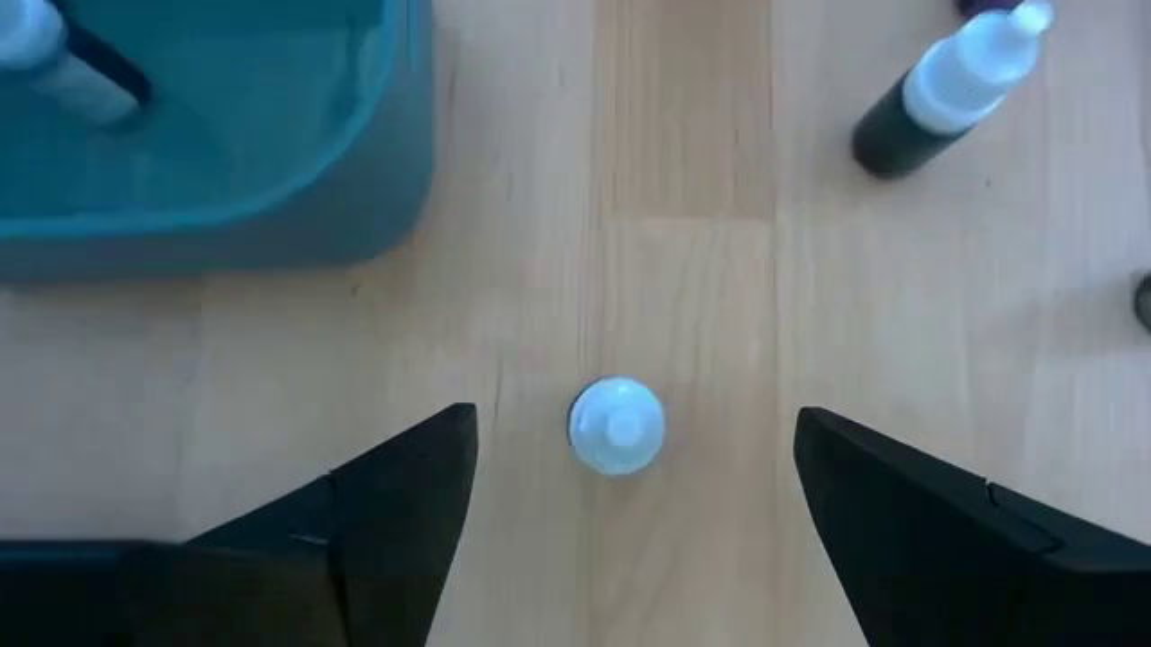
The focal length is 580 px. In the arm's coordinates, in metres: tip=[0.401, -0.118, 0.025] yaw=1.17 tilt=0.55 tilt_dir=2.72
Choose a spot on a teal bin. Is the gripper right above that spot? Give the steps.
Teal bin: at (265, 171)
Going straight down, the gripper lands at: (634, 430)
Gap right in the picture ~ -0.090 m
Gap up in the picture ~ 0.065 m
Picture right, in the arm's axes = (cos(yaw), sin(yaw)) = (cos(1.17), sin(1.17)) = (0.390, 0.921)
Picture up, in the arm's axes = (-sin(yaw), cos(yaw)) = (-0.921, 0.390)
Move = gap right * picture right + gap up * picture up = -0.090 * (0.390, 0.921) + 0.065 * (-0.921, 0.390) = (-0.095, -0.058) m
Target = tip + move = (0.401, -0.118) + (-0.095, -0.058) = (0.306, -0.176) m
Length of the move = sqrt((-0.095)**2 + (-0.058)**2) = 0.111 m
Lined up (within 0.02 m)? 0.111 >= 0.02, so no
